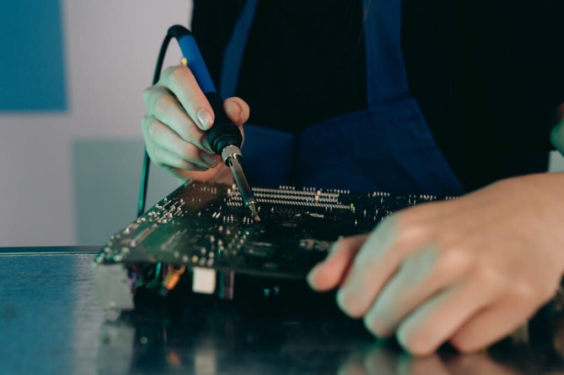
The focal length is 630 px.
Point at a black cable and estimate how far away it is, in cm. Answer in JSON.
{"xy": [145, 156], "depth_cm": 59.4}
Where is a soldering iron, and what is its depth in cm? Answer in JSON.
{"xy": [221, 124], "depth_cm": 46.9}
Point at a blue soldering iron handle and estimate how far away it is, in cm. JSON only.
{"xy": [207, 86], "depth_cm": 51.6}
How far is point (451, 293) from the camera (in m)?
0.320
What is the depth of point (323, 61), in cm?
64.9
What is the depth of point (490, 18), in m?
0.533
